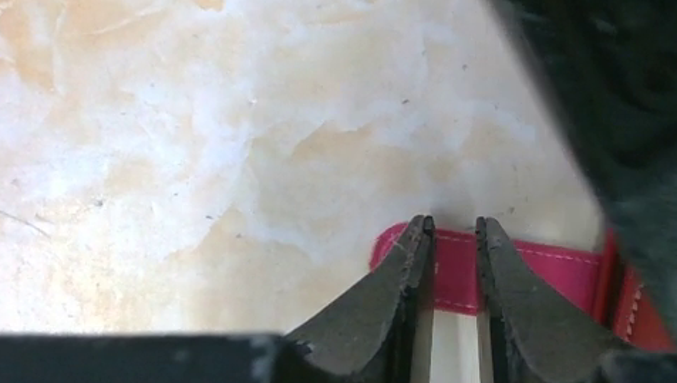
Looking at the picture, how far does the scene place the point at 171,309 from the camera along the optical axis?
0.159 meters

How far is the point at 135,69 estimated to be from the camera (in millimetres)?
162

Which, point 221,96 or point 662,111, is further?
point 221,96

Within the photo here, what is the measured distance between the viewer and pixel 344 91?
0.160 metres

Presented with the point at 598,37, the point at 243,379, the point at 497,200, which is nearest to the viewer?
the point at 243,379

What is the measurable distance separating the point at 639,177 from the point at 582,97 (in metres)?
0.012

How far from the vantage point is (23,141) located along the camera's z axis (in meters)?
0.162

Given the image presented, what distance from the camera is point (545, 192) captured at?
15.7 centimetres

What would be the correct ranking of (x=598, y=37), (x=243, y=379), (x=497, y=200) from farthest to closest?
(x=497, y=200), (x=598, y=37), (x=243, y=379)

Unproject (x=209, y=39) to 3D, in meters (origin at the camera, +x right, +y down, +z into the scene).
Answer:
(-0.032, -0.039, 0.161)

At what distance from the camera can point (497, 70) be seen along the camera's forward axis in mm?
158

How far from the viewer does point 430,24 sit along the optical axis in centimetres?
15.9

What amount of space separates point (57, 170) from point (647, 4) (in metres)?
0.144

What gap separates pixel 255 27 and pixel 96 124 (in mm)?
45

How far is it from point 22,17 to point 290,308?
0.097 metres

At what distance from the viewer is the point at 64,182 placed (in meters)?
0.161

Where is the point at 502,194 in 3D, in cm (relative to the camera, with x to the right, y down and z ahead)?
(4.3, 0.1, 15.7)

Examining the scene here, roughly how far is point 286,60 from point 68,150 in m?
0.056

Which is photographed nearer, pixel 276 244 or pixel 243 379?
pixel 243 379

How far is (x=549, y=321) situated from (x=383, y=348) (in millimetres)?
24

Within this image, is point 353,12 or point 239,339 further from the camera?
point 353,12

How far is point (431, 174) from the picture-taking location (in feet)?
0.519

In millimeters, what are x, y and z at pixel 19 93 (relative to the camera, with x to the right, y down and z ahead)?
(-76, -24, 162)
